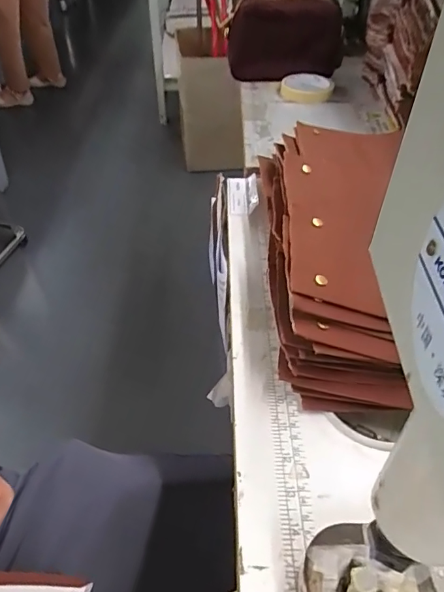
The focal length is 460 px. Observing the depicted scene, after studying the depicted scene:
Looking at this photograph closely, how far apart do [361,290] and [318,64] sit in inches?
22.50

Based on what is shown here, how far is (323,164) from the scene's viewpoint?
1.641 ft

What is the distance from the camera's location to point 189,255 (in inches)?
83.58

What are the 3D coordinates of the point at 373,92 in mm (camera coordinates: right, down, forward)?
(243, -327, 743)

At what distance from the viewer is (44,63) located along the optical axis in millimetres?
2133

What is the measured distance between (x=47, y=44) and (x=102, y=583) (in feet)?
7.330

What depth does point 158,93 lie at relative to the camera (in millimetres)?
2015

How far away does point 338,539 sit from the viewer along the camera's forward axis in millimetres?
282

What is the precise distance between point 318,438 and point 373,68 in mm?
652

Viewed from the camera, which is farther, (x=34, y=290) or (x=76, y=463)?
(x=34, y=290)

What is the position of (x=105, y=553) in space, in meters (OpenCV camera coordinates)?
(-0.119, 0.262, 0.467)

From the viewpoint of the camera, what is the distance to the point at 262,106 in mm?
761

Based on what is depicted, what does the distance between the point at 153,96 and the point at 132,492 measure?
6.487ft

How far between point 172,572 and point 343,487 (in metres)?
0.238

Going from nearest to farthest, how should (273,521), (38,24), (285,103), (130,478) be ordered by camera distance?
(273,521)
(130,478)
(285,103)
(38,24)

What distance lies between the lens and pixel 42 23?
198.2 centimetres

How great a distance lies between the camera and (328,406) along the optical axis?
14.95 inches

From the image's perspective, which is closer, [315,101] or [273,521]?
[273,521]

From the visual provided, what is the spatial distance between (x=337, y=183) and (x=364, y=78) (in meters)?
0.449

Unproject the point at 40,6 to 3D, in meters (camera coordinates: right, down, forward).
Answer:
(-0.759, -1.207, 1.911)

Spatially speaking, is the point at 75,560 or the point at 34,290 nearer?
the point at 75,560

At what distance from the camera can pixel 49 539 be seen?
0.465 m

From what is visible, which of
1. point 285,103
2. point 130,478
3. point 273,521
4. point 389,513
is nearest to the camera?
point 389,513
